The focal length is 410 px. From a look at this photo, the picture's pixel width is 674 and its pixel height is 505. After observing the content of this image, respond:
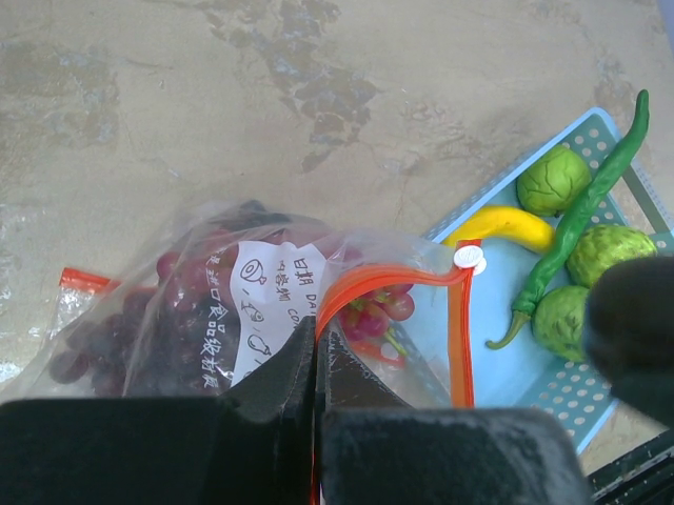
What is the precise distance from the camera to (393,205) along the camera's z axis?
1.266 feet

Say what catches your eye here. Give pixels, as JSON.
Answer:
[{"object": "zip-top bag", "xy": [158, 263]}]

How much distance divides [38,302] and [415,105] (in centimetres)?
36.1

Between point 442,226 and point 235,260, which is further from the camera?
point 442,226

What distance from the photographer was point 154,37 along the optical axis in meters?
0.33

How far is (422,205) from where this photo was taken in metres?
0.40

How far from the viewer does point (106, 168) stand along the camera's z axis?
0.31 metres

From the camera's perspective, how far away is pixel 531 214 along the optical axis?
42.0 cm

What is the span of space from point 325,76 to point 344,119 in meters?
0.04

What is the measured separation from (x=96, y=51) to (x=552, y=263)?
0.43 metres

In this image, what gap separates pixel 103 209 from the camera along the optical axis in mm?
302

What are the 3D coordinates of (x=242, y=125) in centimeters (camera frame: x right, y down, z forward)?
(-8.4, -11.1, 34.6)

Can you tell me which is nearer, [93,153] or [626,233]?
[93,153]

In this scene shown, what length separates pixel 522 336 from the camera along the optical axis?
411 millimetres

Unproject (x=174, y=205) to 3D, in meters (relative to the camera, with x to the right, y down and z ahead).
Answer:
(-0.131, -0.039, 0.319)

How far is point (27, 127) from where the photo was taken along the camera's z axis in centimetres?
29.2

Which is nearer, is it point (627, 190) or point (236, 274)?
point (236, 274)

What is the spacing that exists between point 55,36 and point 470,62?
0.38 metres
